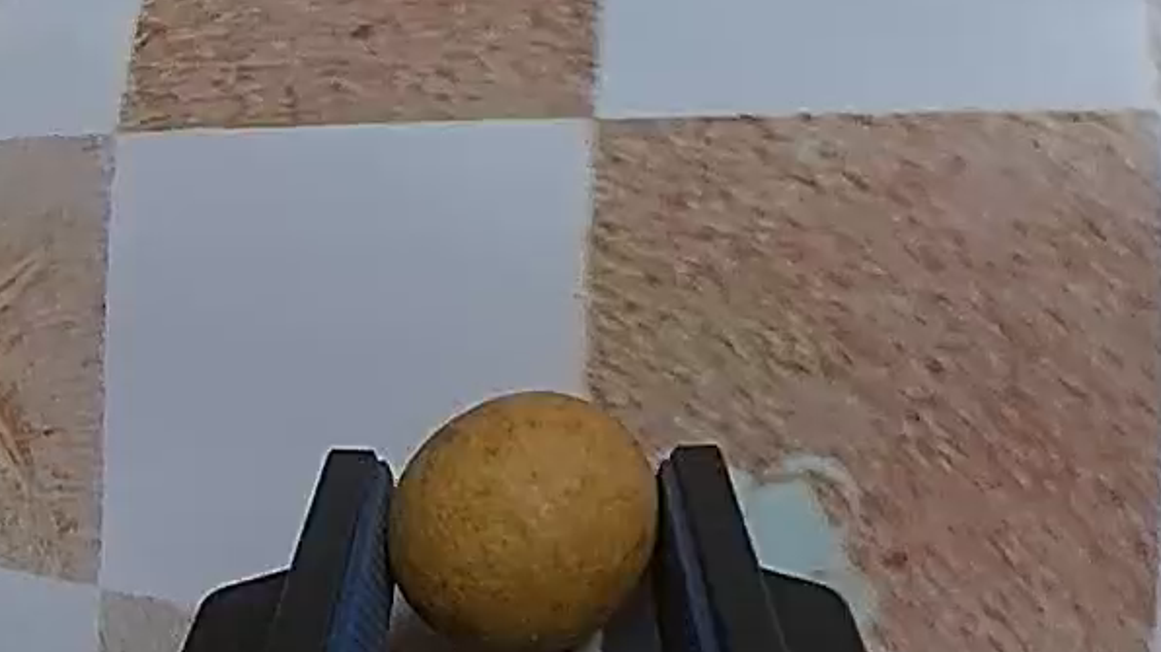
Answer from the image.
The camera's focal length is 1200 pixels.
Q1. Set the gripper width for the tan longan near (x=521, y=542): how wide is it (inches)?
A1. Measured across, the tan longan near (x=521, y=542) comes to 1.1 inches.

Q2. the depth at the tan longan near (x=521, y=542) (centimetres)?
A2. Seen from the camera, the tan longan near (x=521, y=542) lies at a depth of 10.5 centimetres.

